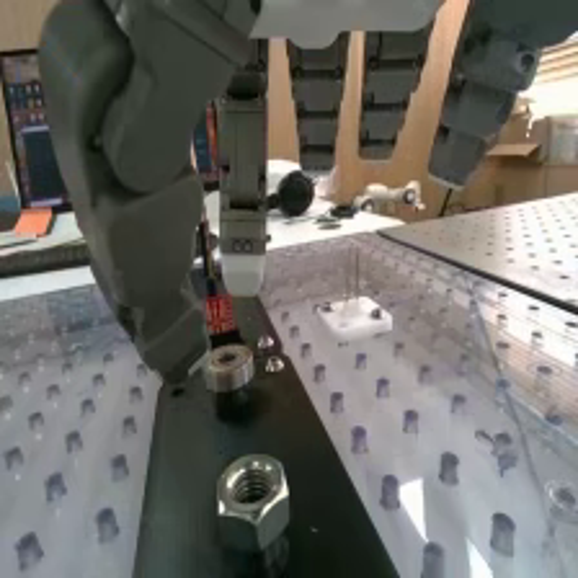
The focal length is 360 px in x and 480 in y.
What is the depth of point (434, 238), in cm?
40.8
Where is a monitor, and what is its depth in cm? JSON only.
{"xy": [39, 184], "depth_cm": 92.7}
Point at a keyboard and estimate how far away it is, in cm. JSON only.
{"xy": [58, 256], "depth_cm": 82.3}
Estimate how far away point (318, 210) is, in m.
1.076
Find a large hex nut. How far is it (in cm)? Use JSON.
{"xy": [254, 491], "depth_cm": 10.0}
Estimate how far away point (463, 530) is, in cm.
10.7
